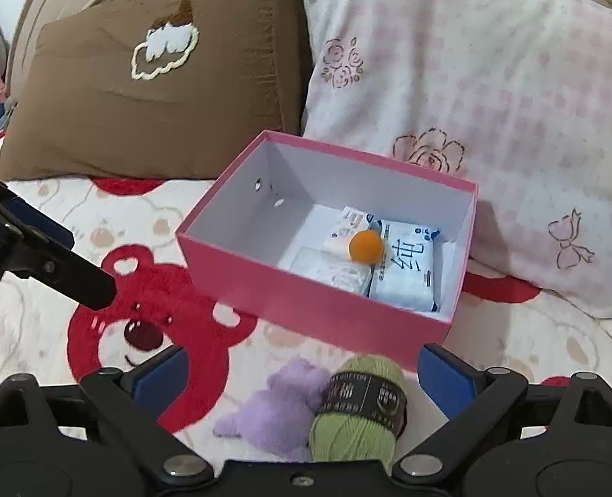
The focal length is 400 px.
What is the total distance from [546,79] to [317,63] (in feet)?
0.972

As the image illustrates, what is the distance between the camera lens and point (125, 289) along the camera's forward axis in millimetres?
474

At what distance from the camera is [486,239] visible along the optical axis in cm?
47.6

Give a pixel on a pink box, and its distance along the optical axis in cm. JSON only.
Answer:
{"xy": [304, 306], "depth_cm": 39.0}

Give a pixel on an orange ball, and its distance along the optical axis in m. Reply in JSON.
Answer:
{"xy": [365, 246], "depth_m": 0.462}

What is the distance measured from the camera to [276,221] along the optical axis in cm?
55.1

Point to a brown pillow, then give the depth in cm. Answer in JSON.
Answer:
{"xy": [154, 91], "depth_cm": 55.5}

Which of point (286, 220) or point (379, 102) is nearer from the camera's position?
point (379, 102)

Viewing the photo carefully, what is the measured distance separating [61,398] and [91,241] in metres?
0.534

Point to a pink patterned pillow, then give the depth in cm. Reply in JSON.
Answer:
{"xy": [520, 129], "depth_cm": 41.3}

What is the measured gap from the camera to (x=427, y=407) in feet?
1.215

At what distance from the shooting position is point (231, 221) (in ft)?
1.647

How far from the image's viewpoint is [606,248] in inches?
15.18

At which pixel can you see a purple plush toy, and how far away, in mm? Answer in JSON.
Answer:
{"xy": [272, 414], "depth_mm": 338}

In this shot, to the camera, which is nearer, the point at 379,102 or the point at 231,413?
the point at 231,413

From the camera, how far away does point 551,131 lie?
1.289ft

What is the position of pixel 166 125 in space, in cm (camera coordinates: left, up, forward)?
(21.0, 18.7, 56.7)

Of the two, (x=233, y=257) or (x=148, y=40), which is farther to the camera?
(x=148, y=40)

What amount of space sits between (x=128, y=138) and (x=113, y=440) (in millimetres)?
616

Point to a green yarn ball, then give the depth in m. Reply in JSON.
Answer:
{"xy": [358, 419], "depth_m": 0.302}

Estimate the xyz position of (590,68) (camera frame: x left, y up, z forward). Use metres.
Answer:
(-0.321, 0.206, 0.338)

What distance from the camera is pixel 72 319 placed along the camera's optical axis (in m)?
0.440

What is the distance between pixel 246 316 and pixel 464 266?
243 millimetres
